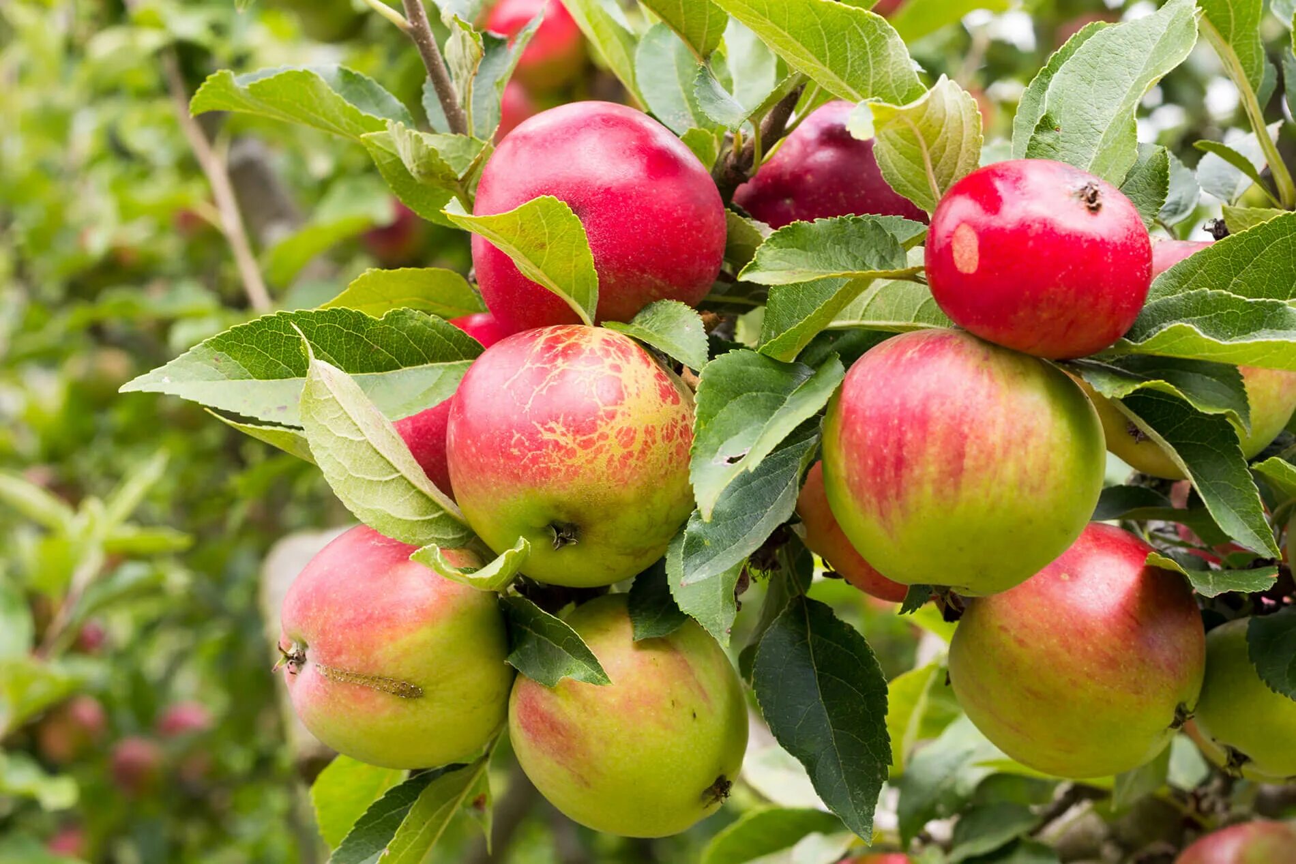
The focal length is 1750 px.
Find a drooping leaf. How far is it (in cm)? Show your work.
Location: (826, 708)
Edges: (792, 599), (870, 837)
Size in the image = sqrt((870 - 792)^2 + (837 - 599)^2) = 250 px
Real size: about 6.9 cm
Depth = focal length * real size / size in the image = 1750 * 6.9 / 250 = 48.3 cm
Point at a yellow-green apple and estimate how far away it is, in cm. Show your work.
Location: (960, 460)
Edges: (826, 426), (1095, 496)
Size in the image = sqrt((1095 - 826)^2 + (496 - 426)^2) = 278 px
Real size: about 6.7 cm
Depth = focal length * real size / size in the image = 1750 * 6.7 / 278 = 42.2 cm
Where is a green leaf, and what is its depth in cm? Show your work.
Location: (335, 337)
Edges: (122, 389), (479, 350)
Size in the image = sqrt((479 - 122)^2 + (389 - 350)^2) = 359 px
Real size: about 9.7 cm
Depth = focal length * real size / size in the image = 1750 * 9.7 / 359 = 47.3 cm
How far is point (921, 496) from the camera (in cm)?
41.8
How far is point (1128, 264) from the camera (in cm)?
41.7
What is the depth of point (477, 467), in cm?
44.7
